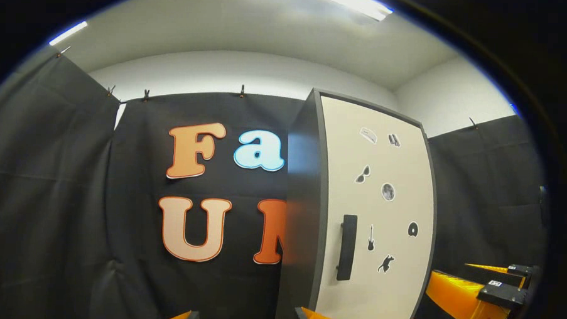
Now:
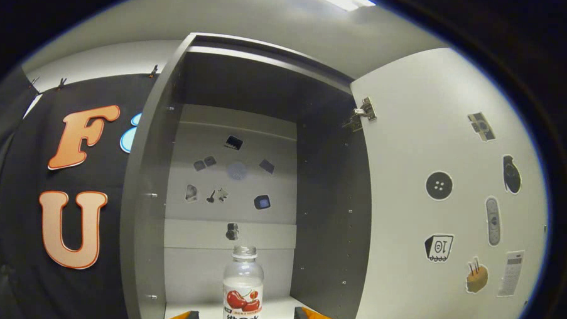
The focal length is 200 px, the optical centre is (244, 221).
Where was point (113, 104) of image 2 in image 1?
[216, 122]
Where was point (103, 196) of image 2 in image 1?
[228, 203]
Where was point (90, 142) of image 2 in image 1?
[205, 156]
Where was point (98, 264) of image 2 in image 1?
[218, 257]
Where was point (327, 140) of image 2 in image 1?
hidden
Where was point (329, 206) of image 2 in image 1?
hidden
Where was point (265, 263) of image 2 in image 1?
hidden
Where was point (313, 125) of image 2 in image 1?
hidden
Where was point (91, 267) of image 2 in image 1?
[212, 259]
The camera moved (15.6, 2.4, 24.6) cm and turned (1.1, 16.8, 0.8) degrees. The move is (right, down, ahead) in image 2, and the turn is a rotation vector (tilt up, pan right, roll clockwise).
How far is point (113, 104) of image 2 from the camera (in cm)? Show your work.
In image 1: (216, 122)
Lens distortion: too large to triangulate
Depth ≈ 57.8 cm
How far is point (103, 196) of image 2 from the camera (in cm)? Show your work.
In image 1: (228, 203)
Lens distortion: too large to triangulate
Depth ≈ 55.4 cm
